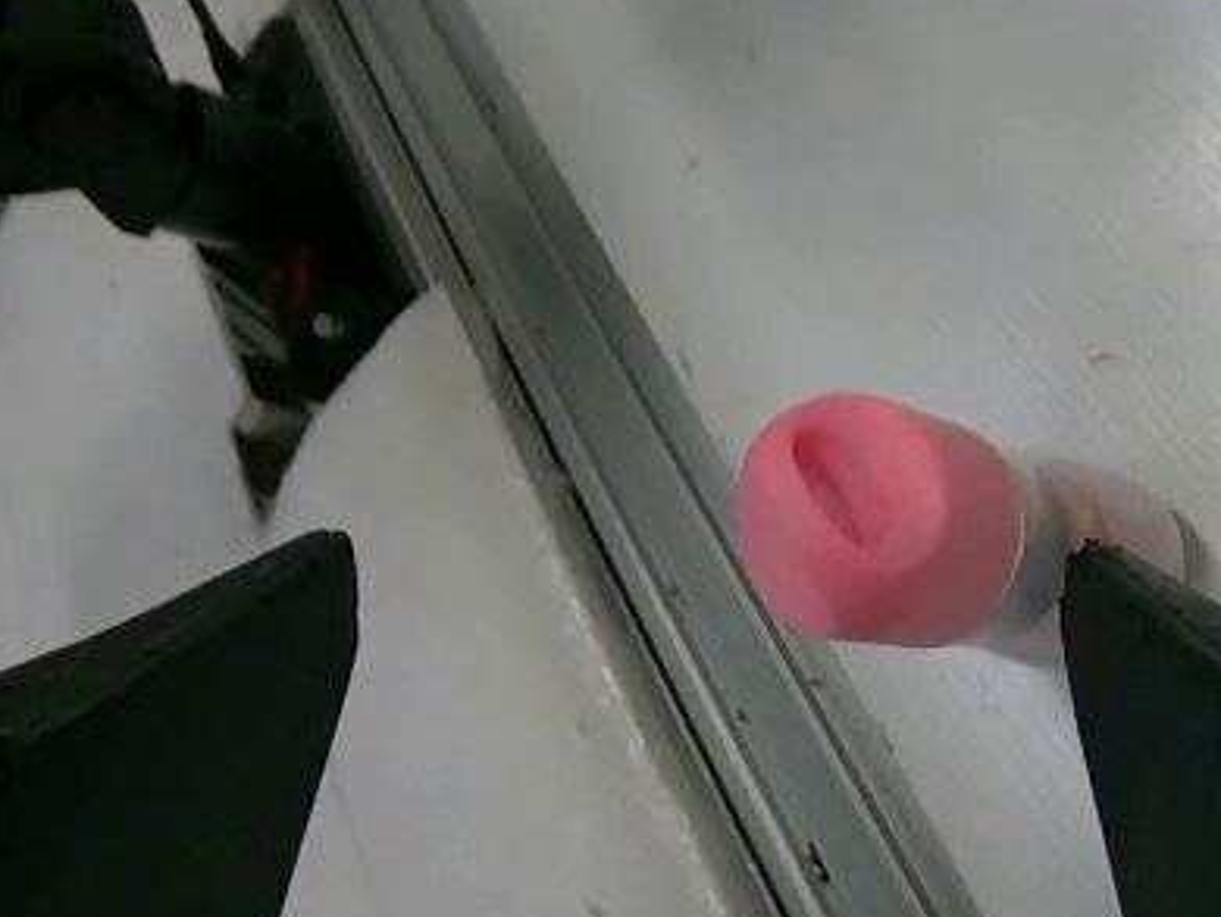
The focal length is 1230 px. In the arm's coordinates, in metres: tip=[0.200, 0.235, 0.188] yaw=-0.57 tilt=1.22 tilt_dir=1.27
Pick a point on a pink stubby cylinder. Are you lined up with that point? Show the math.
Pink stubby cylinder: at (890, 524)
Where the gripper would land if lowered vertically: (939, 602)
Error right in the picture ≈ -0.004 m
Error up in the picture ≈ 0.012 m
Picture right, in the arm's axes = (cos(yaw), sin(yaw)) = (cos(-0.57), sin(-0.57)) = (0.842, -0.540)
Picture up, in the arm's axes = (-sin(yaw), cos(yaw)) = (0.540, 0.842)
Move = error right × picture right + error up × picture up = -0.004 × (0.842, -0.540) + 0.012 × (0.540, 0.842) = (0.003, 0.012) m
New position = tip + move = (0.200, 0.235) + (0.003, 0.012) = (0.203, 0.247) m
Distance to move = √(0.003² + 0.012²) = 0.012 m
Lined up (within 0.02 m)? 0.012 < 0.02, so yes
